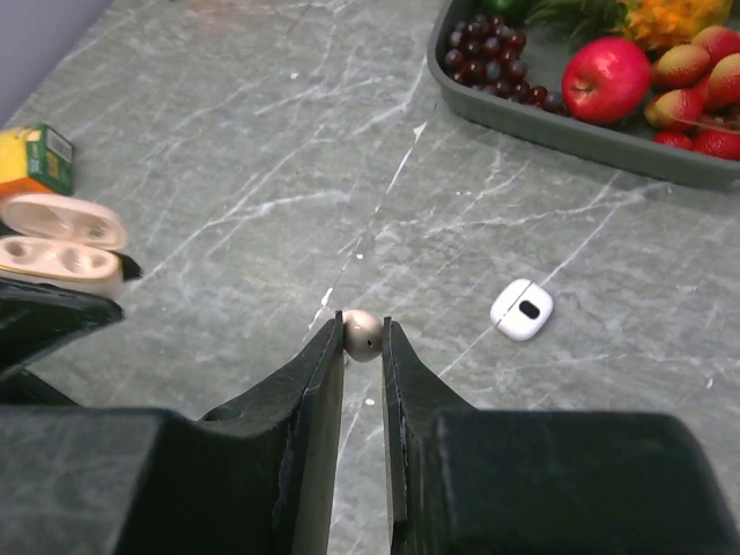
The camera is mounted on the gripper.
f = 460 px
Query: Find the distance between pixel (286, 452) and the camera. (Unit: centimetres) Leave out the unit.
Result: 6.1
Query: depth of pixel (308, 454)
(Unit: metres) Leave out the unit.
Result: 0.076
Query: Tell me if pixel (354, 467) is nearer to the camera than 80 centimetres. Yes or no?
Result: Yes
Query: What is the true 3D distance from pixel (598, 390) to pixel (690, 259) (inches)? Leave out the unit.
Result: 6.1
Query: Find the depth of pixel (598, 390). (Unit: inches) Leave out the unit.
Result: 15.3
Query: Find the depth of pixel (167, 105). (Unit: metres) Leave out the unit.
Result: 0.561
